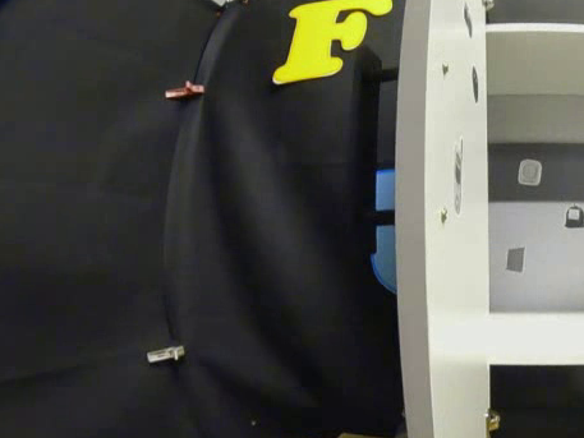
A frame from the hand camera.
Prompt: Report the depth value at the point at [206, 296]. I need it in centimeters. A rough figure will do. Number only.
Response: 99

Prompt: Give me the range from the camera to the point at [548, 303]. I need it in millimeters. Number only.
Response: 565

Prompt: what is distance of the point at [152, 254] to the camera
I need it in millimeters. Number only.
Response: 961

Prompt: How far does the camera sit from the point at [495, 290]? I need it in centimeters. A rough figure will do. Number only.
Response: 62

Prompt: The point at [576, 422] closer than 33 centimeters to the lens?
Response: No.

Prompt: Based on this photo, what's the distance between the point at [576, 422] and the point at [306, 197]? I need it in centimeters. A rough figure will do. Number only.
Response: 75

